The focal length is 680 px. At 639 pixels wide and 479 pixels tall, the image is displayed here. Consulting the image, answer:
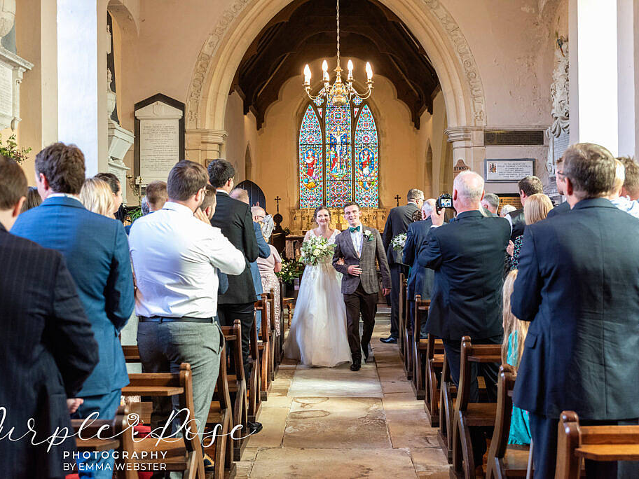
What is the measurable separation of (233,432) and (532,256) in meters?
1.99

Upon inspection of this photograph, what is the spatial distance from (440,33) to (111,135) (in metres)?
4.80

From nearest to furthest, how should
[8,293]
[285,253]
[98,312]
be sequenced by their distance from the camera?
[8,293]
[98,312]
[285,253]

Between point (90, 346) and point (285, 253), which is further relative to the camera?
point (285, 253)

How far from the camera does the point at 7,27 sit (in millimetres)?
5613

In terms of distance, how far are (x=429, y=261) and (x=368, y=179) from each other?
1552 centimetres

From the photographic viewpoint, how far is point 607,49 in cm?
727

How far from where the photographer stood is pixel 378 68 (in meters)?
17.8

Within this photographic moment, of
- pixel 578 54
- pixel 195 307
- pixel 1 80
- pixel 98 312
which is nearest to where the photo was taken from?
pixel 98 312

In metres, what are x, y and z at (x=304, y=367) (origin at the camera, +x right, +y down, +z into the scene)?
(-0.13, 1.12, 5.95)

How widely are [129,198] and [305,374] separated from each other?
16.2ft

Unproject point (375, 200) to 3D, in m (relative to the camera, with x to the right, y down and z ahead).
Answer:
(1.53, -1.07, 18.61)

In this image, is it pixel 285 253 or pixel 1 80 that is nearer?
pixel 1 80

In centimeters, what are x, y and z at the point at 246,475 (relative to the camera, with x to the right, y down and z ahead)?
(-35, 114, 326)

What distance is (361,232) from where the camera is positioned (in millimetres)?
5880

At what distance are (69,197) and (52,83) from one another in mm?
4649

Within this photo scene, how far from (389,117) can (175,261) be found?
16.6 m

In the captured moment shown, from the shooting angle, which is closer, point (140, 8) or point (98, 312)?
point (98, 312)

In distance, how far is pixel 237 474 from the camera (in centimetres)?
329

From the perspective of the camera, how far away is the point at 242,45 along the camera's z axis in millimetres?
9782

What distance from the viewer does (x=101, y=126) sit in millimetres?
7126

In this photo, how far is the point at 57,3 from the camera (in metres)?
7.00

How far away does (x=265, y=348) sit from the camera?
4827 mm
